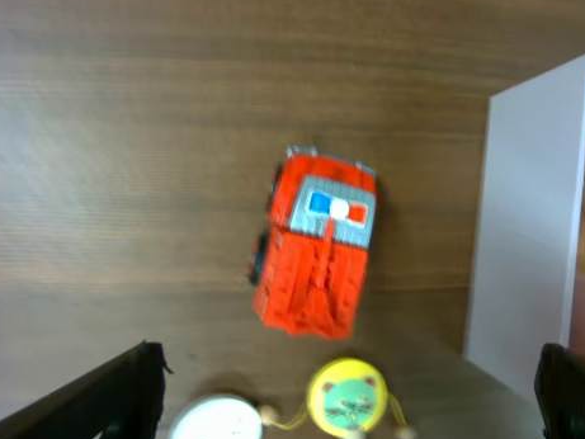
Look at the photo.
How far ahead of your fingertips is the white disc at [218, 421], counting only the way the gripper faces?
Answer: Still 9.1 centimeters.
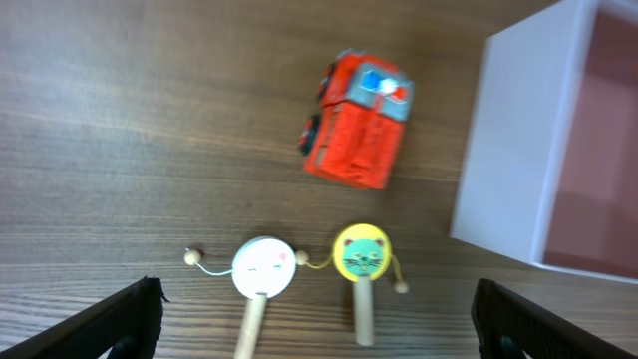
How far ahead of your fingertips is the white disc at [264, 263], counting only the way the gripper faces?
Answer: Still 12.3 centimeters.
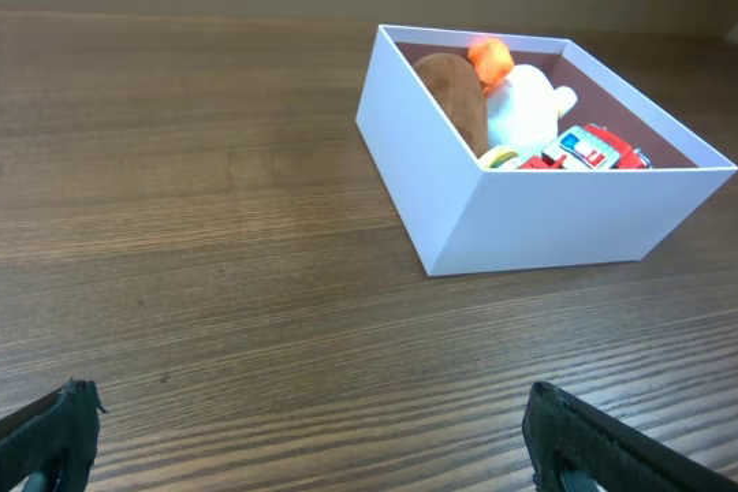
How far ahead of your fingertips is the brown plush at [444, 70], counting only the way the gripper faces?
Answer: Still 28.1 centimeters.
